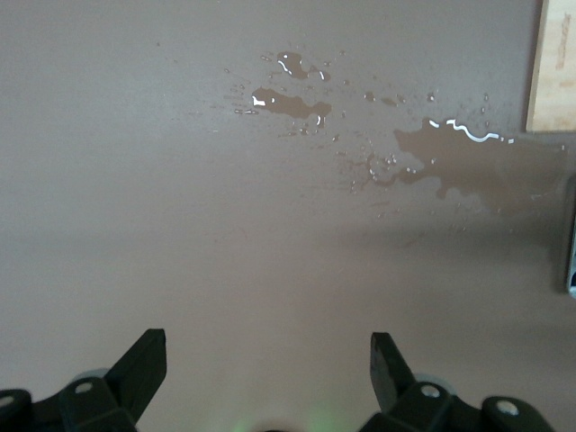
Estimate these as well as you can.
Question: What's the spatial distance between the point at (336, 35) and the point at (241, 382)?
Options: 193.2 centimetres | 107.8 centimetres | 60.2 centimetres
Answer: 60.2 centimetres

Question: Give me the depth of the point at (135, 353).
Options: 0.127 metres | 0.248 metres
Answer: 0.127 metres

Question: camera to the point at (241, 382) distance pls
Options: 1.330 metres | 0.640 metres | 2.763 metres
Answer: 0.640 metres

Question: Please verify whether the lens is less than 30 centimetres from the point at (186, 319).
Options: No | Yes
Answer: No

